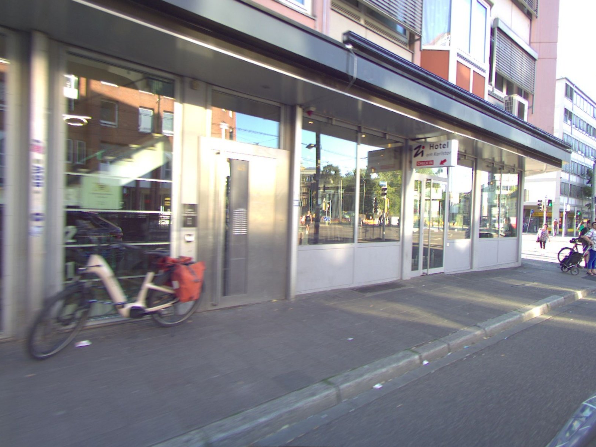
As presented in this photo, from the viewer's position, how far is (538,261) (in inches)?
534

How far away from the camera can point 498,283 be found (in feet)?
26.2

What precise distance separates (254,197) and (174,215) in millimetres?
1210

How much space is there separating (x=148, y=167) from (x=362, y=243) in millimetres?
4100

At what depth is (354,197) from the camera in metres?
8.54

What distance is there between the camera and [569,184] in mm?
48957

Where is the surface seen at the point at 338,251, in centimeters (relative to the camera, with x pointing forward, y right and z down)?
(673, 73, 49)

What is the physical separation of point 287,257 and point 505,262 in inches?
342

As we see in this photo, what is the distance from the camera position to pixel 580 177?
51943mm

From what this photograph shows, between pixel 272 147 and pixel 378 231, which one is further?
pixel 378 231

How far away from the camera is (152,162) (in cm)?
477

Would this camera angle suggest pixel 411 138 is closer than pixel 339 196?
Yes

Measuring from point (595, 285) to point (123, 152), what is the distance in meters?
10.5

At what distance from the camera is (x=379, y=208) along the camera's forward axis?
8.21m

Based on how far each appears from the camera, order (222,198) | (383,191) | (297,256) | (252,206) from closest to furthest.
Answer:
1. (222,198)
2. (252,206)
3. (297,256)
4. (383,191)

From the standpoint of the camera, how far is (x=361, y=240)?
826 centimetres

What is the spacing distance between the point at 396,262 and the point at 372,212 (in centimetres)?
117

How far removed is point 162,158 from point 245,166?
1.12 m

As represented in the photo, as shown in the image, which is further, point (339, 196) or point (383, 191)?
point (339, 196)

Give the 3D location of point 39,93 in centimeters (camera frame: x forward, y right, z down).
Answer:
(366, -257, -124)

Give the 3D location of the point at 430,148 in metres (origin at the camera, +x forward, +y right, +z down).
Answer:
(7.58, 2.73, -1.49)

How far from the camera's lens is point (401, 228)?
8.02 metres

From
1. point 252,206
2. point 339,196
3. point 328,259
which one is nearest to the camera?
point 252,206
